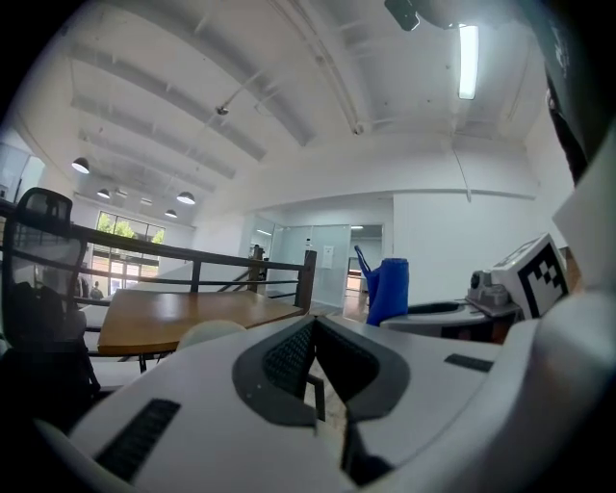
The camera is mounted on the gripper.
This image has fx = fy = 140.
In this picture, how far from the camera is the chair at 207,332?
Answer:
0.38 m
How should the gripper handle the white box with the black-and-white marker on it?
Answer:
Gently, without covering the marker.
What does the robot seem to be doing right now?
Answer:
Nothing clear; the gripper seems empty.
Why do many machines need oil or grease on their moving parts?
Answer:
It reduces friction, so the parts wear less and stay cooler.
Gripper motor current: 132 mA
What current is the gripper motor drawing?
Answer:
The gripper motor is drawing 132 mA.
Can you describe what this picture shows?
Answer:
A white gripper with dark jaws is seen up close in a bright room with white walls, a wooden table, a dark railing and a blue object standing near the middle.
